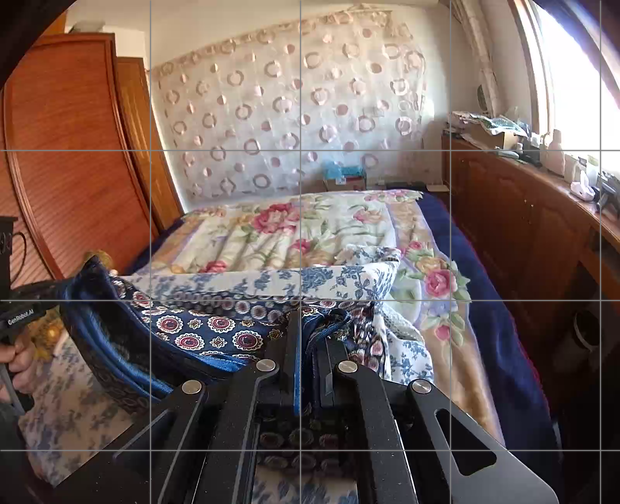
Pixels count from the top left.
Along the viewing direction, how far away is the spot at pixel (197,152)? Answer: 1.92 m.
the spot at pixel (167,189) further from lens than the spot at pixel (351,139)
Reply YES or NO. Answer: YES.
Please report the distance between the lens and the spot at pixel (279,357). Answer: 0.08 m.
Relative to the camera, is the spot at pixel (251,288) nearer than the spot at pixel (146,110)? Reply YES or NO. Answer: YES.
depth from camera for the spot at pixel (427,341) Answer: 0.50 m.
